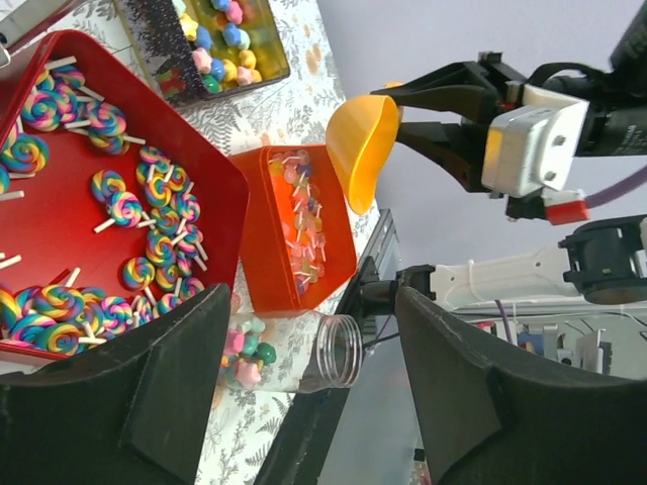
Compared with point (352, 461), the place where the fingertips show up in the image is higher.
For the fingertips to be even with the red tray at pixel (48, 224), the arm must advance 9.1 centimetres.
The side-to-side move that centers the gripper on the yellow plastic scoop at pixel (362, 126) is 3.2 centimetres to the right.
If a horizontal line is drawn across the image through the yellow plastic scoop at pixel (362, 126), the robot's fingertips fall below it.
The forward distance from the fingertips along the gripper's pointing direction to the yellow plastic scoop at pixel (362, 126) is 15.1 centimetres.
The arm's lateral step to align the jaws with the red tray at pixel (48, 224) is 17.3 centimetres to the left.
